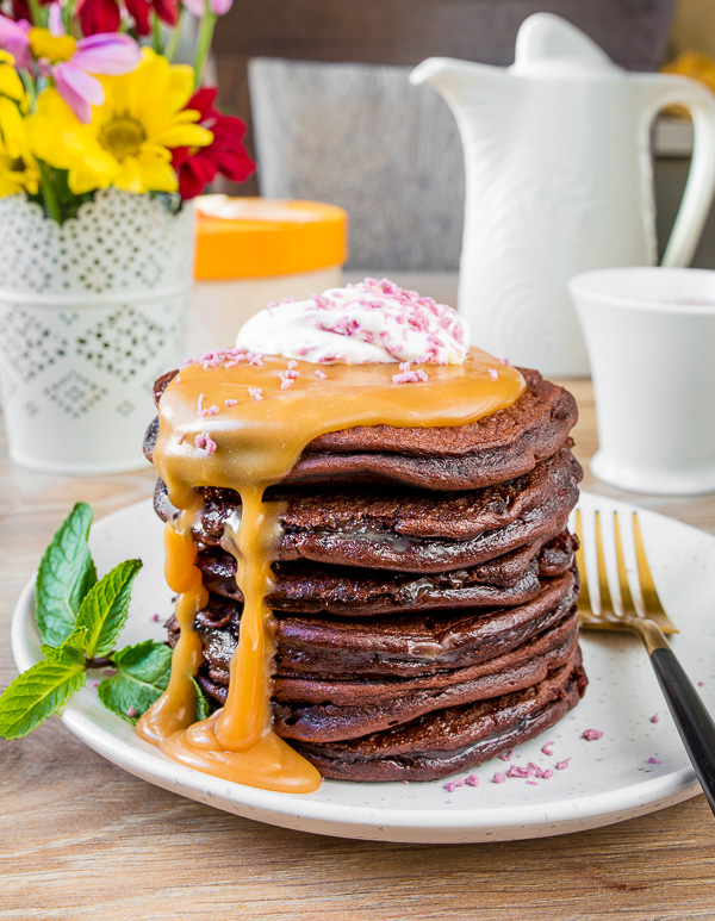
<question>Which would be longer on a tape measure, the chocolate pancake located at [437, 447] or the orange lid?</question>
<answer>The chocolate pancake</answer>
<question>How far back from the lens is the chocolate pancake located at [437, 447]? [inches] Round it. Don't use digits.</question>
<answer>Fifteen inches</answer>
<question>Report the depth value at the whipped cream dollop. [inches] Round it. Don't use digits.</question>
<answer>Sixteen inches</answer>
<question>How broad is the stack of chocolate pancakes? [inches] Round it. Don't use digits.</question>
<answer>Four inches</answer>
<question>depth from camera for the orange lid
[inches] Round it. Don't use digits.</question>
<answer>Twenty-nine inches</answer>
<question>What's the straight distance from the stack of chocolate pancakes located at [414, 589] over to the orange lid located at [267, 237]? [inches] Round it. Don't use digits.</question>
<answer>Fifteen inches</answer>
